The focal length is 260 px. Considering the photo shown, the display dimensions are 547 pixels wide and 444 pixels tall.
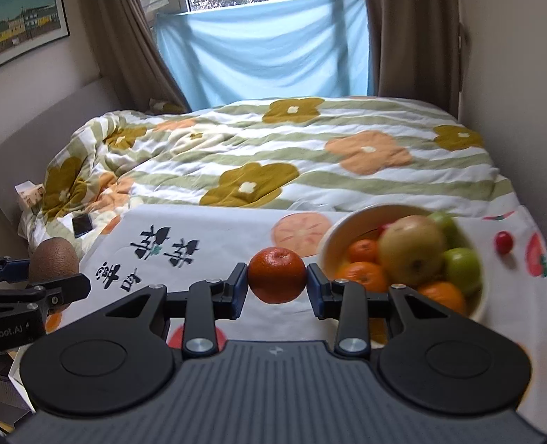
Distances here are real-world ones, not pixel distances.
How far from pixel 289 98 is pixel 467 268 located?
1.20 metres

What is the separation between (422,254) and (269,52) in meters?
1.51

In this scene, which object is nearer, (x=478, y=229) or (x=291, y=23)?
(x=478, y=229)

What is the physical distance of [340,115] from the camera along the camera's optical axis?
100.2 centimetres

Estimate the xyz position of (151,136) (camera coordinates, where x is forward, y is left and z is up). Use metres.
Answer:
(1.116, 0.593, 0.409)

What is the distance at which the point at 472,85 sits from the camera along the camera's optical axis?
2.840ft

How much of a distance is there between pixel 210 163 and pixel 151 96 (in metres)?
1.11

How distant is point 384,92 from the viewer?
121.4cm

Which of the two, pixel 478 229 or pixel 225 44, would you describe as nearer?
pixel 478 229

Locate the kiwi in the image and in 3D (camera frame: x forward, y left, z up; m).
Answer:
(55, 258), at (0.132, 0.150, -0.027)

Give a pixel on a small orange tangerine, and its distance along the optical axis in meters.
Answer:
(277, 275), 0.133 meters

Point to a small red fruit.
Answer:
(504, 242)

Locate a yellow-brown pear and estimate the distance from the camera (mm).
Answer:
(410,249), 217 mm

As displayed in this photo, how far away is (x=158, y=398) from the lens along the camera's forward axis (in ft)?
0.13

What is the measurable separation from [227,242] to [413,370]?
1.080 ft

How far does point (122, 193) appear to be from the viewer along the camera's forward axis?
0.90 metres

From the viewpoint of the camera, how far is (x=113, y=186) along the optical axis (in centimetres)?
93.5

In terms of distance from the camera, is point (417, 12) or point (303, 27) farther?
point (303, 27)

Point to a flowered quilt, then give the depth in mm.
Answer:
[306,157], 816 mm

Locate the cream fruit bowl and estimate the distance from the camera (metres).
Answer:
[332, 240], 0.297 metres

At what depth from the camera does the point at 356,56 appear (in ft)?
4.06

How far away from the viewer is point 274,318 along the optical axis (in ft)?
0.88

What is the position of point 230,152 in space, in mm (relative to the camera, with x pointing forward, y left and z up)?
(955, 165, 262)
